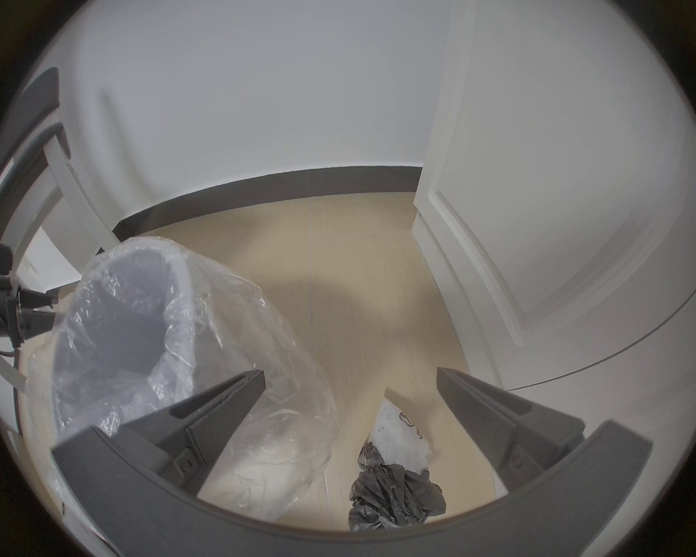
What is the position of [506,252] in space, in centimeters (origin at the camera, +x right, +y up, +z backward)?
(18.4, 3.1, -17.8)

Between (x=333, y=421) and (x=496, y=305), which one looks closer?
(x=496, y=305)

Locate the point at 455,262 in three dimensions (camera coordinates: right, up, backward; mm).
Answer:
(175, 28, -280)

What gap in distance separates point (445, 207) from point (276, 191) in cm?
47.9

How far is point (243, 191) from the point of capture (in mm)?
502

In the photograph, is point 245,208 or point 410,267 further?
point 245,208

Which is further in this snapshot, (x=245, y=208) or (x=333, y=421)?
(x=245, y=208)

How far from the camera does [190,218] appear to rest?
522 mm

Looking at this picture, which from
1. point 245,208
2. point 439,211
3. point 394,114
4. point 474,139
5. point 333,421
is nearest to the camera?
point 474,139

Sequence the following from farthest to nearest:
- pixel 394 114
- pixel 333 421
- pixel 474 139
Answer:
pixel 394 114 → pixel 333 421 → pixel 474 139

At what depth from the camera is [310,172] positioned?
0.497 meters

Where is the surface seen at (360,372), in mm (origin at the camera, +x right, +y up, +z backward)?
(20, -148, -280)

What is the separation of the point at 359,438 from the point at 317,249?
377mm

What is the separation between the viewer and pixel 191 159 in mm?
379

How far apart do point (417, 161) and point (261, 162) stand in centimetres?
46.6

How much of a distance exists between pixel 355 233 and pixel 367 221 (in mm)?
61

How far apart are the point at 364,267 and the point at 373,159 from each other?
34.1cm

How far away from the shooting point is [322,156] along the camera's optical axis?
1.539ft

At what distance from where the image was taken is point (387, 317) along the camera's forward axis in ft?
1.107

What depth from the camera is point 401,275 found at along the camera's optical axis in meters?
0.393

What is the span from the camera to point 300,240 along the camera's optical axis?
1.481 ft

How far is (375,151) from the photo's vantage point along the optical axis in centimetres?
47.2

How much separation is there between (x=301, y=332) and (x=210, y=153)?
1.779 ft
